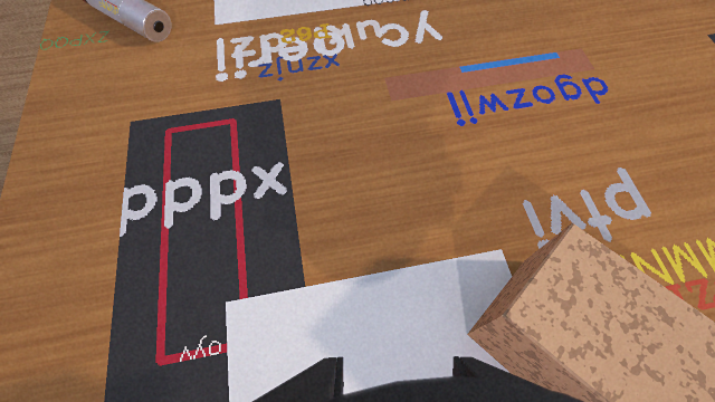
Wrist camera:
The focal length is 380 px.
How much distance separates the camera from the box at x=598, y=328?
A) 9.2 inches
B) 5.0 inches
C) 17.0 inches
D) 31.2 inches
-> B
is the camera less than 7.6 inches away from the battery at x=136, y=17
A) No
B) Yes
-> A
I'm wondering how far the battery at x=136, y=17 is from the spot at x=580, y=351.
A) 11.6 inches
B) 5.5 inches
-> A
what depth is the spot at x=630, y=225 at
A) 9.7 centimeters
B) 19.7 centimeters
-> B
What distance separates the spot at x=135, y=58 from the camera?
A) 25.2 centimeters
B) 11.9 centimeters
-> A
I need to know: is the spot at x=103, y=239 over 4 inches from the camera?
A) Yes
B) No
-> A
